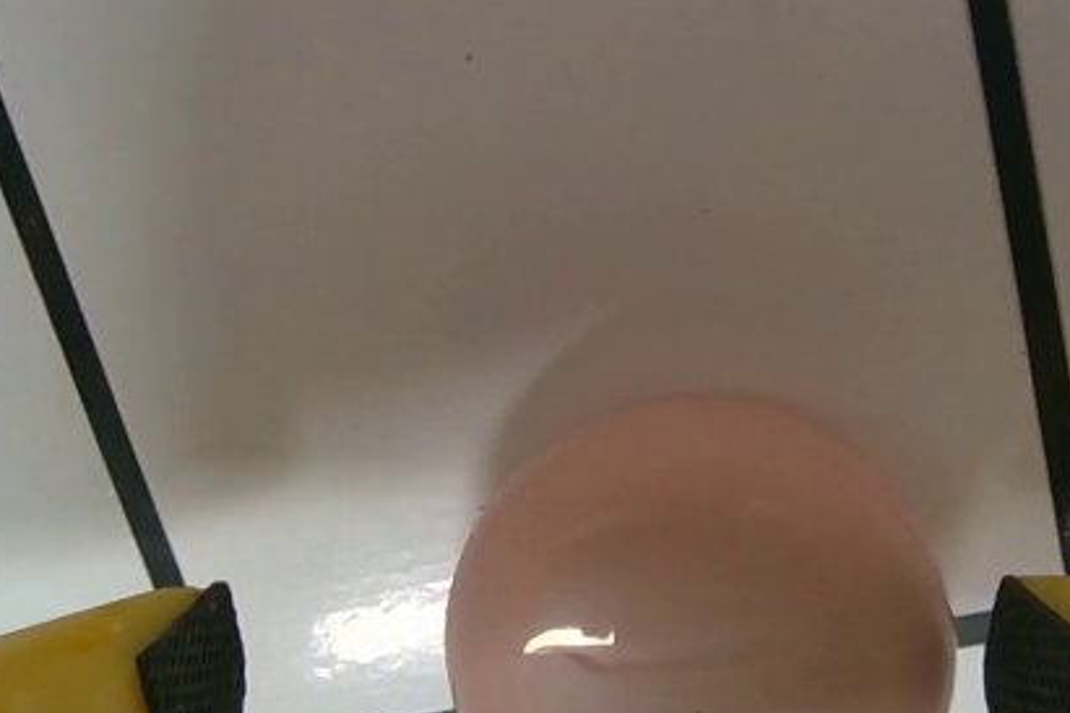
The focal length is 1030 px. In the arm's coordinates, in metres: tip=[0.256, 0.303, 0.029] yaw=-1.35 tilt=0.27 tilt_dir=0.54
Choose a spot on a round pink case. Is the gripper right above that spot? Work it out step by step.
Round pink case: pixel (699, 625)
Going straight down, the gripper lands at: (615, 601)
Offset right in the picture ≈ 0.008 m
Offset up in the picture ≈ -0.003 m
Picture right, in the arm's axes = (cos(yaw), sin(yaw)) = (cos(-1.35), sin(-1.35)) = (0.219, -0.976)
Picture up, in the arm's axes = (-sin(yaw), cos(yaw)) = (0.976, 0.219)
Move = offset right * picture right + offset up * picture up = 0.008 * (0.219, -0.976) + (-0.003) * (0.976, 0.219) = (-0.001, -0.008) m
Target = tip + move = (0.256, 0.303) + (-0.001, -0.008) = (0.255, 0.295) m
Length of the move = sqrt((-0.001)^2 + (-0.008)^2) = 0.008 m
Lined up (within 0.02 m)? 0.008 < 0.02, so yes
